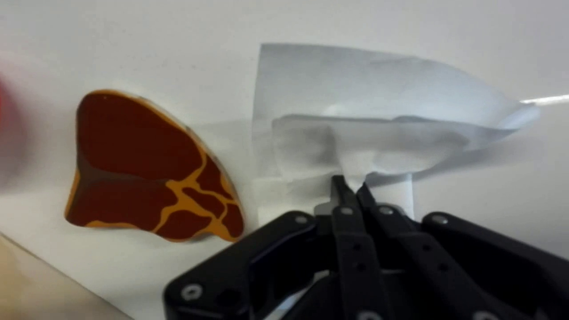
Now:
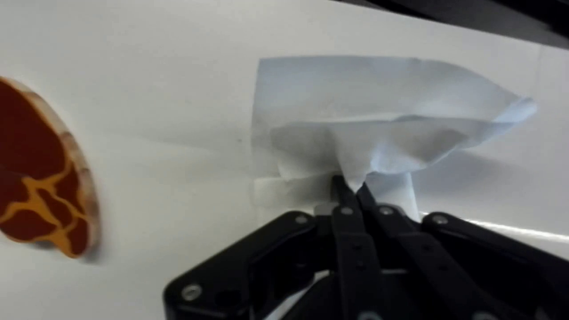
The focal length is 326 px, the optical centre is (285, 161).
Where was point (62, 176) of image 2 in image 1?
[201, 170]
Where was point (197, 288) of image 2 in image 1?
on the gripper
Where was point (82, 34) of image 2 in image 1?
[166, 19]
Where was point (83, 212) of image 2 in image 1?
[231, 197]
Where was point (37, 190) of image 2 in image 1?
[182, 190]
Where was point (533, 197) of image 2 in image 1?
out of view
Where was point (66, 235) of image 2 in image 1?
[222, 223]
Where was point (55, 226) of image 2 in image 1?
[210, 218]
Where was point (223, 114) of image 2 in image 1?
[329, 65]
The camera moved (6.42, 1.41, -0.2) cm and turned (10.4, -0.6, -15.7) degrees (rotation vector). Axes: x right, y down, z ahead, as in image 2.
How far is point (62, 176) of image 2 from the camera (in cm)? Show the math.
Same point in image 1: (201, 170)
Lens distortion: small
With the camera's turn undone = (201, 170) rotated by (-10.4, 0.6, 15.7) degrees = (196, 206)
Disparity in x = 196 - 62 = 134 px
Pixels from centre = 196 - 285 = -89 px
Depth = (focal length * move right - pixels from centre * move ahead) / disparity = (326 * 6.42 - (-89) * (-0.2)) / 134 = (2092.92 - 17.8) / 134 = 2075.12 / 134 = 15.5 cm
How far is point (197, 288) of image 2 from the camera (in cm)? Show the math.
Same point in image 1: it moves with the camera, so can't triangulate
Depth by eye ~ 8.6 cm
